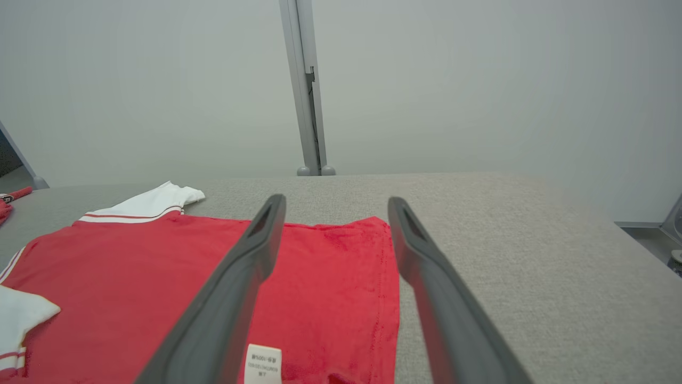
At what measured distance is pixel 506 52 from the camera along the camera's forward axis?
54.0 centimetres

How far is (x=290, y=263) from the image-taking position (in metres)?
0.256

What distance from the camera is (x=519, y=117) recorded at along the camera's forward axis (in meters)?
0.601

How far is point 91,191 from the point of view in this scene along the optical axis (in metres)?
0.457

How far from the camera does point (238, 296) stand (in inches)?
2.54

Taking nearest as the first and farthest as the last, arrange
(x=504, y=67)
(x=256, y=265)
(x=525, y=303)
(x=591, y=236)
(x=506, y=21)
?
1. (x=256, y=265)
2. (x=525, y=303)
3. (x=591, y=236)
4. (x=506, y=21)
5. (x=504, y=67)

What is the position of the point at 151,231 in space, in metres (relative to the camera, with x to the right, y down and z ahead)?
(-0.233, 0.053, 0.317)

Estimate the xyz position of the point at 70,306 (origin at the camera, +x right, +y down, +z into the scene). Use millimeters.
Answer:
(-251, 110, 227)

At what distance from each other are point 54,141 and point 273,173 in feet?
2.334

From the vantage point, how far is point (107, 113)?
0.703 metres

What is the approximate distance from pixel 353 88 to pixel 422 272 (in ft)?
1.970

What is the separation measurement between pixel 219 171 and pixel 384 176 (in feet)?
1.800

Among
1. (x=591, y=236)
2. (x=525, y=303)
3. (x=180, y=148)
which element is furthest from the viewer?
(x=180, y=148)

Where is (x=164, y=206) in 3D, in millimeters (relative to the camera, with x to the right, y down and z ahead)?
(-251, 25, 368)

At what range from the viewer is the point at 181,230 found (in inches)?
12.24

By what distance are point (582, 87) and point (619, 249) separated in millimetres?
484

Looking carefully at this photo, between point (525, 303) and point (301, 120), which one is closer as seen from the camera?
point (525, 303)

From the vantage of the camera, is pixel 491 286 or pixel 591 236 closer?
pixel 491 286

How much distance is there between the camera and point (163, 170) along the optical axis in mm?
783

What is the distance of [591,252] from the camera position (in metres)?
0.251

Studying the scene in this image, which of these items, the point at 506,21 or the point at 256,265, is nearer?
the point at 256,265

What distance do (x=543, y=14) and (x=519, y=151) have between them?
0.298 meters

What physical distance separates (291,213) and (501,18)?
22.48 inches
